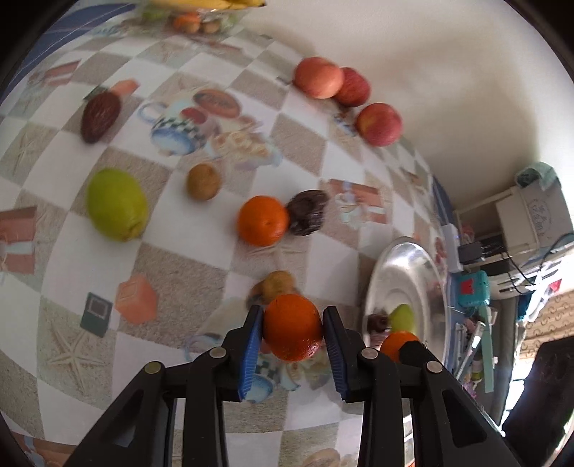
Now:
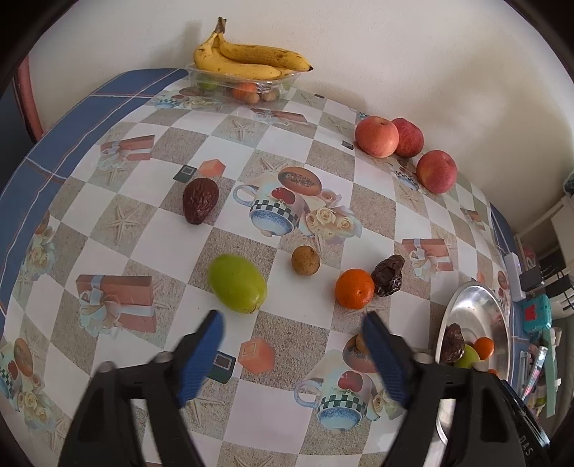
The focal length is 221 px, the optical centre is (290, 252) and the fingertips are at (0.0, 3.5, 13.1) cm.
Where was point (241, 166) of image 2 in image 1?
[156, 85]
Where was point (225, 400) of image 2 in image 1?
[104, 359]
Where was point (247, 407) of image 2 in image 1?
[127, 369]
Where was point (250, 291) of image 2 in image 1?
[125, 209]
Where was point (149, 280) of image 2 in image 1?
[34, 211]
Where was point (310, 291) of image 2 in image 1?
[207, 221]
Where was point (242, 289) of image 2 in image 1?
[115, 206]
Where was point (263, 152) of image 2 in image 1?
[185, 74]
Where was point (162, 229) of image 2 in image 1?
[58, 152]
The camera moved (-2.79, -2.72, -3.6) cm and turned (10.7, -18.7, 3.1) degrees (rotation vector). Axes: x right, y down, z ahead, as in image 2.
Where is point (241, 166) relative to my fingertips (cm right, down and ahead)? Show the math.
Same point in image 1: (156, 85)
Lens distortion: too large to triangulate
Depth by eye ≈ 24.3 cm
Right of the camera ≈ -5.8 cm
Down from the camera ≈ -10.3 cm
Offset = (right, down, depth) - fingertips = (-5.8, -10.3, 24.3) - (0.0, 3.5, 13.1) = (-5.8, -13.8, 11.2) cm
Between the fingers? no
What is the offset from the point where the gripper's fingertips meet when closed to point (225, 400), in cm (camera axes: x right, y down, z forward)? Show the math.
Same point in image 1: (104, 359)
Lens distortion: too large to triangulate
Depth by eye ≈ 14.4 cm
Right of the camera ≈ -5.3 cm
Down from the camera ≈ 11.9 cm
Offset = (right, down, depth) - fingertips = (-5.3, 11.9, 14.4) - (0.0, 3.5, 13.1) = (-5.3, 8.4, 1.3) cm
Between the fingers? no
